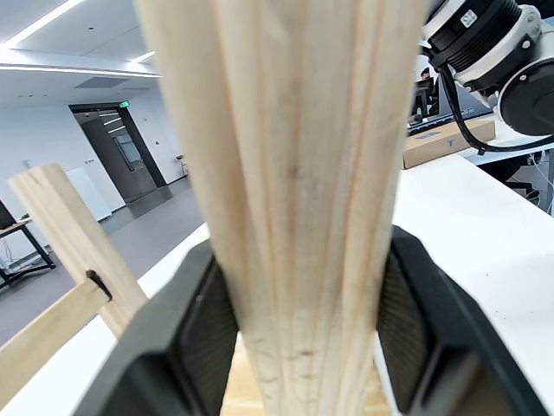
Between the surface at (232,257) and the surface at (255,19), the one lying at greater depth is the surface at (232,257).
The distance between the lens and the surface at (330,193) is 5.8cm.
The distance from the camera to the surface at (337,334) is 7.7cm.
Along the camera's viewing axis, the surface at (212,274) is 6.7cm out.
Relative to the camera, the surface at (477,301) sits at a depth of 5.9cm.
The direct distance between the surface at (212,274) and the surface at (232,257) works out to 0.6cm.
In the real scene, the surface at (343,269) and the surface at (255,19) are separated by 5.4cm, point to point.
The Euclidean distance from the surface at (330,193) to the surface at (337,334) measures 4.4cm.
